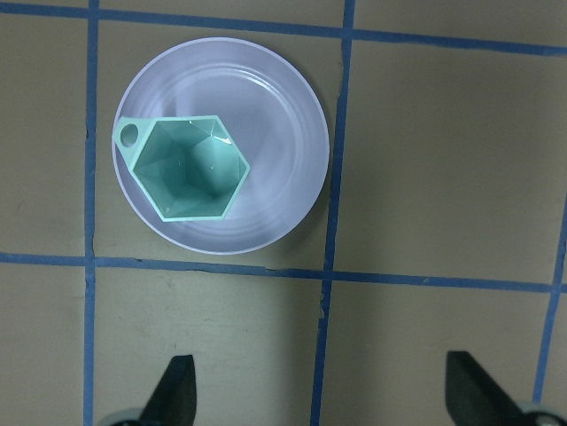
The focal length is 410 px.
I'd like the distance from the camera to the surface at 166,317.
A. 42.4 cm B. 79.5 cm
A
